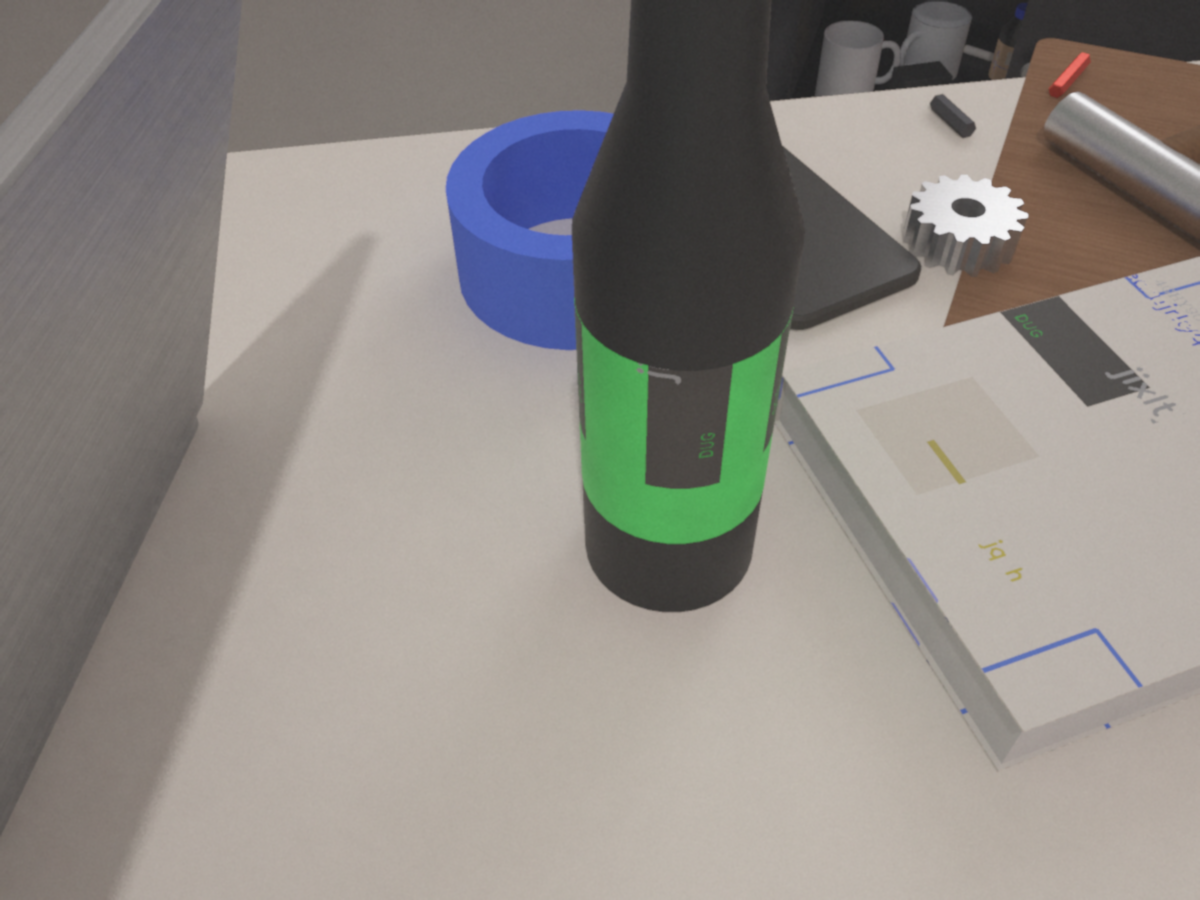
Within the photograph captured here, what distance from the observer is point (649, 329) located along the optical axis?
25.8 cm

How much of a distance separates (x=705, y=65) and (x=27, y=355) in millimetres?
150

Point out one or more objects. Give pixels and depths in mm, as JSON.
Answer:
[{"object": "gear", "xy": [964, 225], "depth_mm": 459}]

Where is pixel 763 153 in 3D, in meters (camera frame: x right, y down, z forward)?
(0.037, -0.068, 0.238)

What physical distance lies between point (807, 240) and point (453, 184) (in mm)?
160

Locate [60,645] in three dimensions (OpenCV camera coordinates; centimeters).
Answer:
(-16.0, 5.8, 30.8)

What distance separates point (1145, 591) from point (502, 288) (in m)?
0.256

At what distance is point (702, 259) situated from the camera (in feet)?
0.799

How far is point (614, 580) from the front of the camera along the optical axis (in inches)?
13.84

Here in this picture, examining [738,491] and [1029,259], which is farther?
[1029,259]

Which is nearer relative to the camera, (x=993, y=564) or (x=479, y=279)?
(x=993, y=564)

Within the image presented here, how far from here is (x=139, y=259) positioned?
0.264 metres

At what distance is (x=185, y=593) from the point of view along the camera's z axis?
361 millimetres

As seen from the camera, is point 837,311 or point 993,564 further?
point 837,311

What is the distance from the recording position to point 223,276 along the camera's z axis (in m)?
0.473

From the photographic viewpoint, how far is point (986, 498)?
0.348m

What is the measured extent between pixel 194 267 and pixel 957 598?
0.848ft

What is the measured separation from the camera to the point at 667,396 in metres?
0.274
